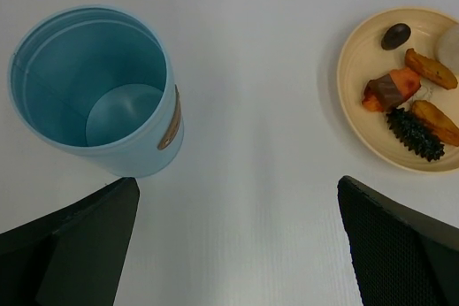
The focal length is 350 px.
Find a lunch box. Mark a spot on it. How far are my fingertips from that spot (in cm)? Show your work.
Where the fingertips would meet: at (234, 185), depth ~ 14.9 cm
Lunch box: at (95, 92), depth ~ 35.0 cm
Ahead = object depth - fingertip depth = 35.0 - 14.9 = 20.1 cm
Right of the fingertips ~ -14.0 cm
Down from the fingertips ~ -6.9 cm
Distance = sqrt(ahead**2 + right**2 + down**2) = sqrt(20.1**2 + (-14.0)**2 + (-6.9)**2) = 25.4 cm
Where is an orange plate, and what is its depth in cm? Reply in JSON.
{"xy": [361, 118], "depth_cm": 39.2}
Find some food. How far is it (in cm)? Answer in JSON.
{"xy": [436, 120], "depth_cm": 38.2}
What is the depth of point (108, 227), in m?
0.119
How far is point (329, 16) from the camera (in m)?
0.425
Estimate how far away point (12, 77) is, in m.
0.226
